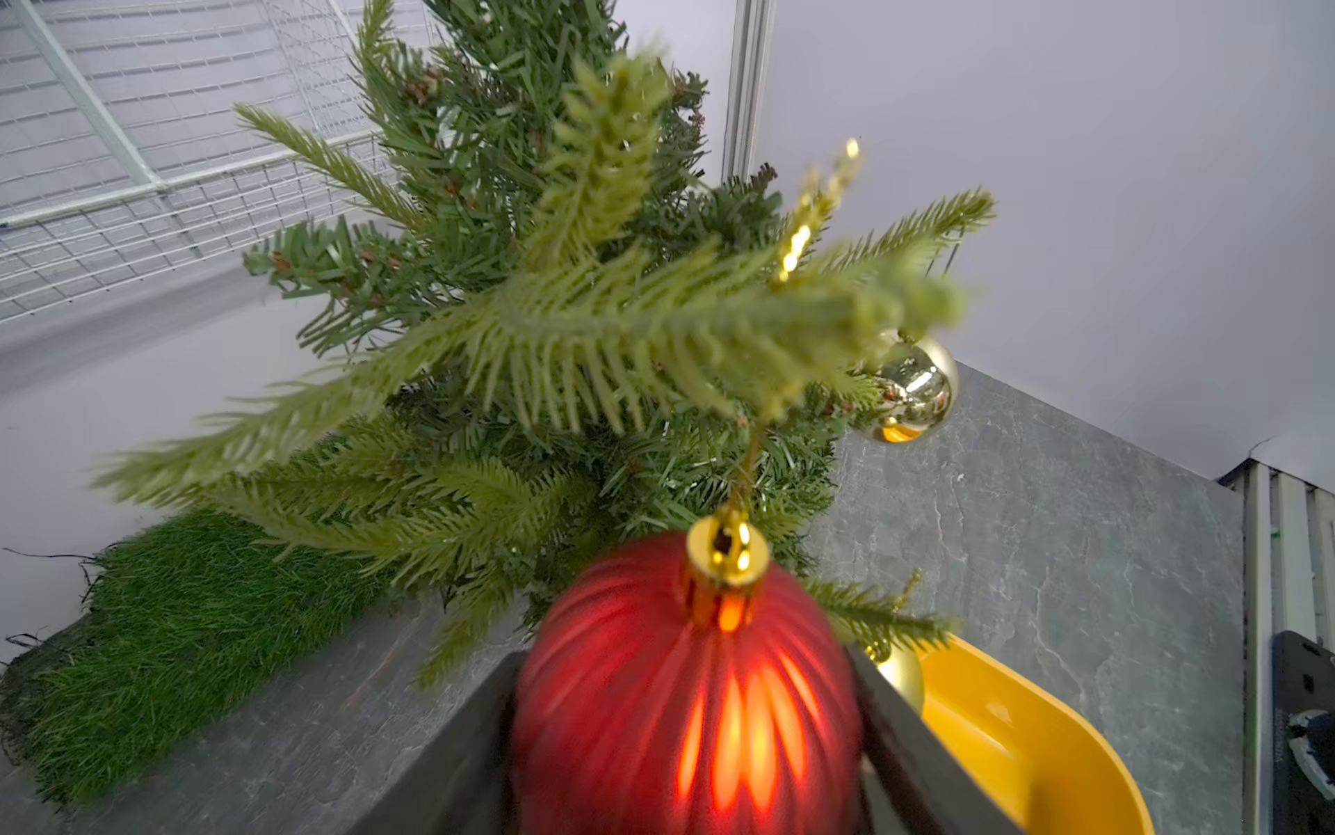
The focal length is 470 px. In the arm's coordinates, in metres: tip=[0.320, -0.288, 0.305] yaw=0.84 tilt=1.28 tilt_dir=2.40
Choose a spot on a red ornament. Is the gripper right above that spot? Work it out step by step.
Red ornament: pixel (687, 694)
Spot straight below the gripper: (673, 677)
Gap right in the picture ≈ 0.001 m
Gap up in the picture ≈ -0.014 m
Picture right, in the arm's axes = (cos(yaw), sin(yaw)) = (cos(0.84), sin(0.84)) = (0.667, 0.745)
Picture up, in the arm's axes = (-sin(yaw), cos(yaw)) = (-0.745, 0.667)
Move = gap right × picture right + gap up × picture up = 0.001 × (0.667, 0.745) + (-0.014) × (-0.745, 0.667) = (0.011, -0.009) m
New position = tip + move = (0.320, -0.288) + (0.011, -0.009) = (0.331, -0.297) m
Distance to move = √(0.011² + (-0.009)²) = 0.014 m
Lined up (within 0.02 m)? 0.014 < 0.02, so yes
